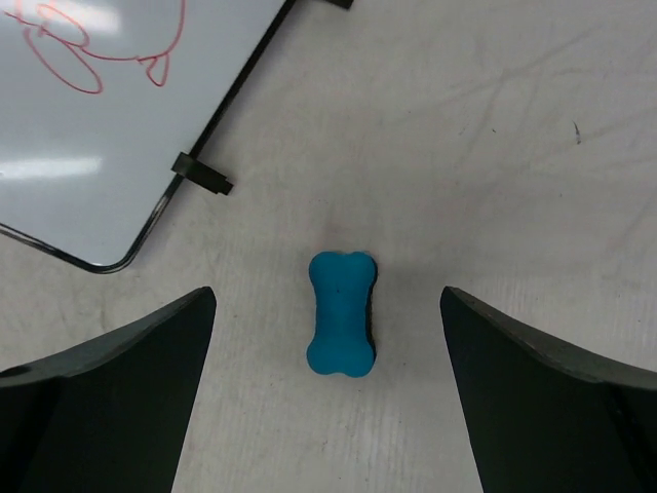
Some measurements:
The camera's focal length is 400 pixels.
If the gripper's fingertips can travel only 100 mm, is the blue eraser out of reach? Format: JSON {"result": false}
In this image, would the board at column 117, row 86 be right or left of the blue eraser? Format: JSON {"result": "left"}
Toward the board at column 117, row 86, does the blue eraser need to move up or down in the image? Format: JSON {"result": "up"}
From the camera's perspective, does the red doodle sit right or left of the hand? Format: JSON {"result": "left"}
